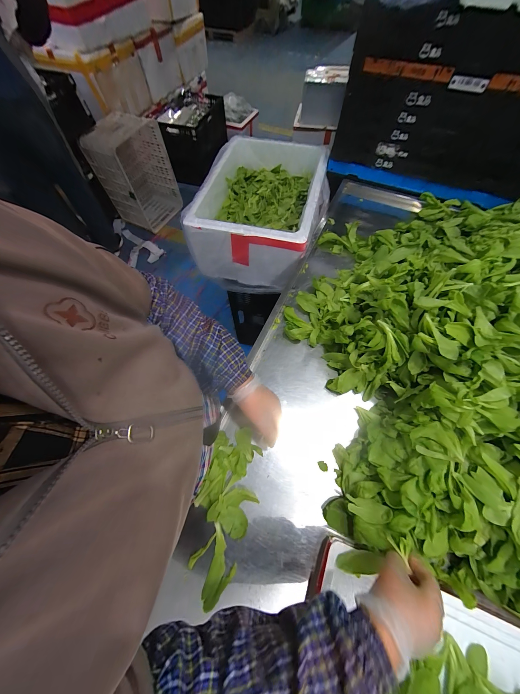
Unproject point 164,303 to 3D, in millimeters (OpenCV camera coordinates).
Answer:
(-156, -72, 377)

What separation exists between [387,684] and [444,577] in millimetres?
241

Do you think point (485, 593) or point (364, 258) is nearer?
point (485, 593)

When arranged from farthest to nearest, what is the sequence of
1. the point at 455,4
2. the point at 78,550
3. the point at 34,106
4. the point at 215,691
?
the point at 34,106
the point at 455,4
the point at 215,691
the point at 78,550

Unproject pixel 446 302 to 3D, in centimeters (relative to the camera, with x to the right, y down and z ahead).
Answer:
(33.4, -8.0, 41.1)

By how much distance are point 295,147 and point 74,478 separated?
116.4cm

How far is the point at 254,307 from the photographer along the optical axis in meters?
1.086

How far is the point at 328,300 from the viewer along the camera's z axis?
562 millimetres

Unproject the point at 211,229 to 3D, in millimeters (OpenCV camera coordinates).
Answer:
(-152, -370, 727)

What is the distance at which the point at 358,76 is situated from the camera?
2.118ft

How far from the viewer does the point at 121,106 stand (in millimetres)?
1865

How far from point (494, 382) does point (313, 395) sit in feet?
1.000

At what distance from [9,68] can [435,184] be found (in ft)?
6.318

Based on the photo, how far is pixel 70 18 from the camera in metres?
1.389

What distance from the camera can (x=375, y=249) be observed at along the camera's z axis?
667mm

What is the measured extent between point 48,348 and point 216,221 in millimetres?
676

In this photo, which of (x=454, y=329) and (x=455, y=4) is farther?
(x=455, y=4)

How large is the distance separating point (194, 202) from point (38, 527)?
0.862m

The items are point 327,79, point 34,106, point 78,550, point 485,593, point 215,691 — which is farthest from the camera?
point 327,79

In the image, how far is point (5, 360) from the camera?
0.437 feet

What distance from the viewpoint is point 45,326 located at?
175 mm

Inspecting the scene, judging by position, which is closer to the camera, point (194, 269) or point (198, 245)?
point (198, 245)

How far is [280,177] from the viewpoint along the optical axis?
968 millimetres
